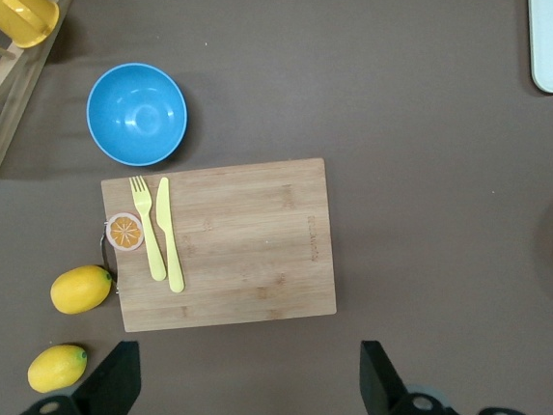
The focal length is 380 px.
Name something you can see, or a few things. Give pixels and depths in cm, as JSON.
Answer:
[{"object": "cutting board", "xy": [243, 252], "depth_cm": 56.2}]

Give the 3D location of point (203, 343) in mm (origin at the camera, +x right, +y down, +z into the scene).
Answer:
(-117, 215, 591)

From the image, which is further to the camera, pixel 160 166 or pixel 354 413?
pixel 354 413

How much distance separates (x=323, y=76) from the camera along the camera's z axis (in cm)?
54.3

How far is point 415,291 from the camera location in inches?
22.84

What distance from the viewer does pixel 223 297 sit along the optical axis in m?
0.571

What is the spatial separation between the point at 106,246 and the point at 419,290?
0.488 meters

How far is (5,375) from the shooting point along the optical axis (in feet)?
1.968

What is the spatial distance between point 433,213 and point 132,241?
0.455 m

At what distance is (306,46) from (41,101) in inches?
15.72

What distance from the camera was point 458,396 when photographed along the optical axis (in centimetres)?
60.0

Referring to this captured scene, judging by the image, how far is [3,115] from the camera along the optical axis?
532 millimetres

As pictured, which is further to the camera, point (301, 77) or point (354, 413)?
point (354, 413)

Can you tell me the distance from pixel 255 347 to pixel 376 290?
0.694 feet

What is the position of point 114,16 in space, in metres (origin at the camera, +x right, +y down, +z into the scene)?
(-0.234, -0.275, 0.534)

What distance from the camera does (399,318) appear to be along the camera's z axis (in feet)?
1.919

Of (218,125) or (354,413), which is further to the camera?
(354,413)

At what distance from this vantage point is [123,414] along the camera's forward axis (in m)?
0.132
